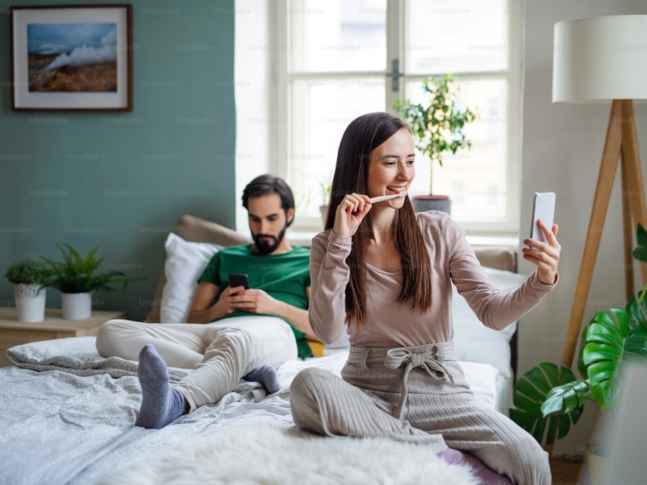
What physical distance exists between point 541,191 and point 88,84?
83.6 inches

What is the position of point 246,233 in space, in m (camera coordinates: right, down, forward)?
(-0.37, -0.04, 3.44)

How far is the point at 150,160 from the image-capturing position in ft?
11.3

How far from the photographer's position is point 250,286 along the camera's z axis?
9.19 feet

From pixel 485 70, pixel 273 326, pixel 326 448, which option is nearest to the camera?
pixel 326 448

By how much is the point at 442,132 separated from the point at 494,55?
452mm

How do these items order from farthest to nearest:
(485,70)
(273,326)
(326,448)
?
(485,70)
(273,326)
(326,448)

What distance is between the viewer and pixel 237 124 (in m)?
3.39

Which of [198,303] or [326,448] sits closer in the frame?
[326,448]

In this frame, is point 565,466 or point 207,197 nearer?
point 565,466

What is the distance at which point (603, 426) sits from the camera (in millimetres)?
2646

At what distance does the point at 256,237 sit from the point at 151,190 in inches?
33.5

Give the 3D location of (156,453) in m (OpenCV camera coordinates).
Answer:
(-0.37, 0.46, 1.59)

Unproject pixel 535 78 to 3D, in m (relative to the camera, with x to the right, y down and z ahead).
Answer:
(0.84, -0.65, 2.85)

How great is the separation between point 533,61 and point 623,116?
1.55 ft

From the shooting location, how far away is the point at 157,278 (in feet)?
11.5

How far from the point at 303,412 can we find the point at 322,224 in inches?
76.0

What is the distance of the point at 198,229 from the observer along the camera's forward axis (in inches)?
128

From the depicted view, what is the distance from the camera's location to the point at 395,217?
1.92 meters

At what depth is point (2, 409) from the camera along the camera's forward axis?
1.92 meters

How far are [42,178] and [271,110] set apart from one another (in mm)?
1171

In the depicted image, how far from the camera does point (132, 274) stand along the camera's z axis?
3.53m

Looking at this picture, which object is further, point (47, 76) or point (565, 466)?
point (47, 76)
